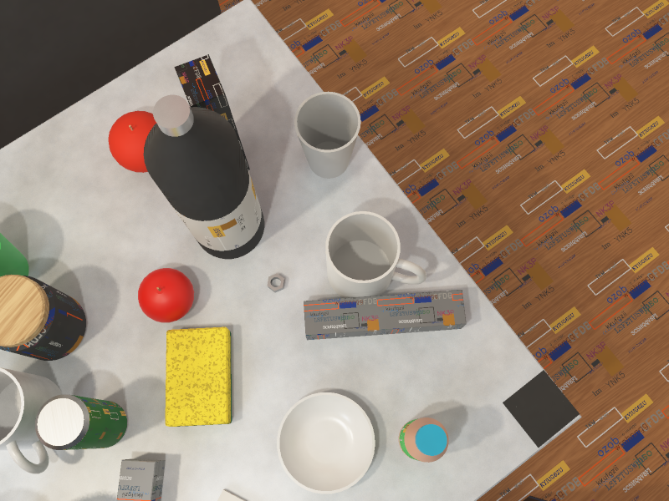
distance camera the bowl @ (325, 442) Depth: 787 mm.
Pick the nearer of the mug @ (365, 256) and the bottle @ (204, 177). I'd say the bottle.
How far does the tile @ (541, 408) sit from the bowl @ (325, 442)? My estimate is 252 mm.
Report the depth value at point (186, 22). Approximately 1159 mm.
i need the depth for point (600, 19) Estimated at 1708 mm.
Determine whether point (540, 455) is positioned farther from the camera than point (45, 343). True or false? True.
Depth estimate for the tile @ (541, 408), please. Somewhere near 798 mm.
